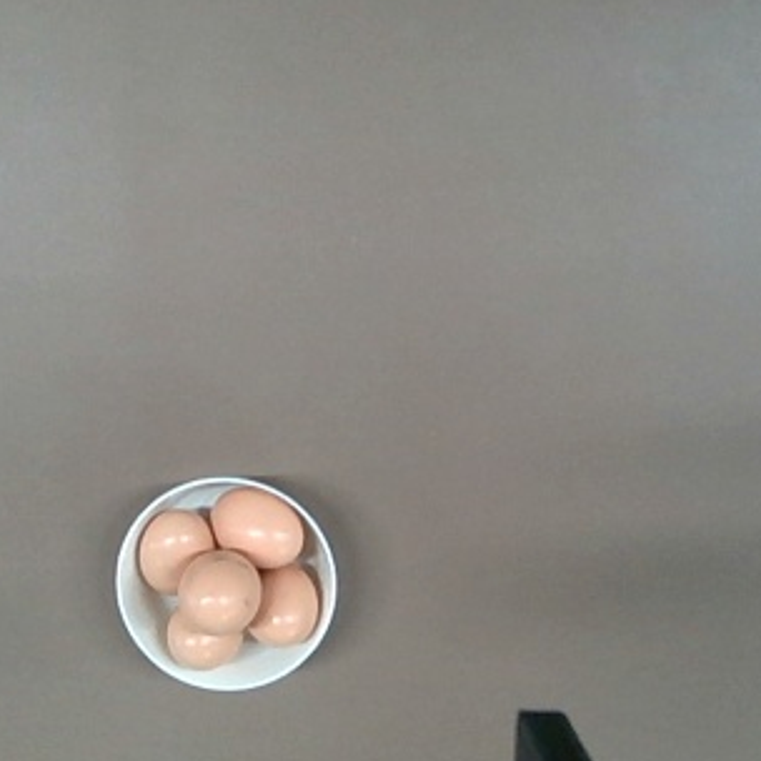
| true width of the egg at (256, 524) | 0.034 metres |
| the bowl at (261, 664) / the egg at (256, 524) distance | 0.083 metres |
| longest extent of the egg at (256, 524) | 0.050 metres |
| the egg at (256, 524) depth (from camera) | 0.509 metres |
